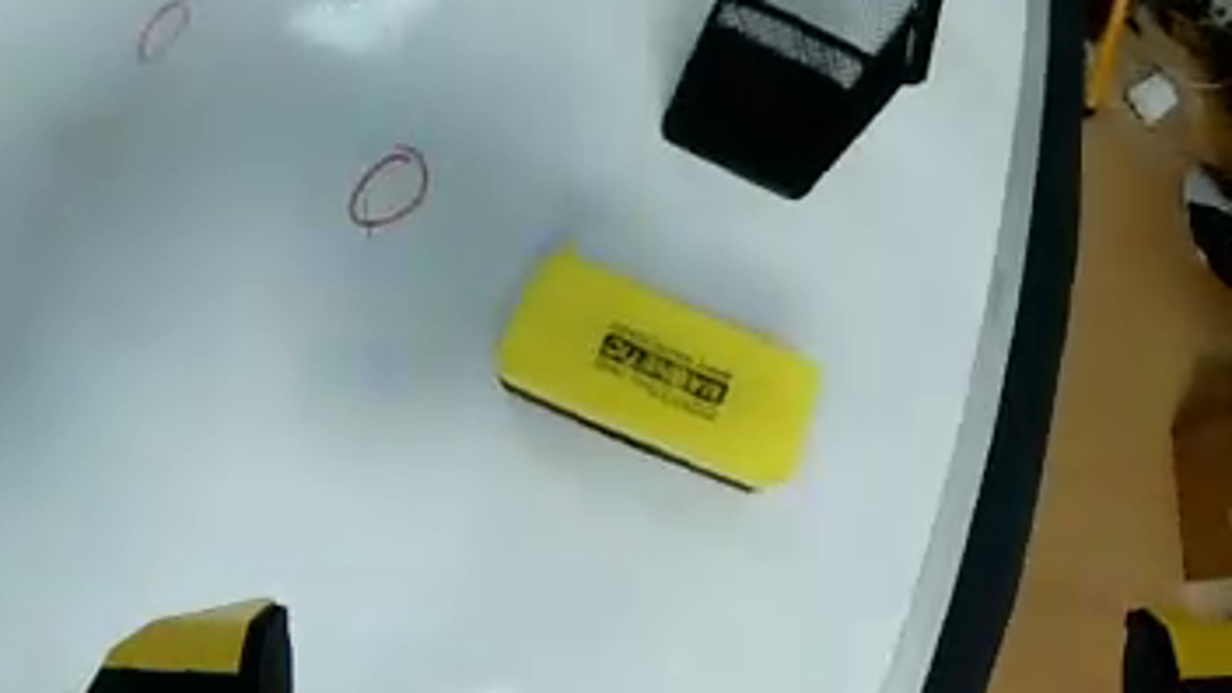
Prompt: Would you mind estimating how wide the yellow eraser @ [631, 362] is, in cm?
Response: about 5.1 cm

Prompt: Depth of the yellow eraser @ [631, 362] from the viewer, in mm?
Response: about 250 mm

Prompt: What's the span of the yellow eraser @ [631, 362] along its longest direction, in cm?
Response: about 10.9 cm

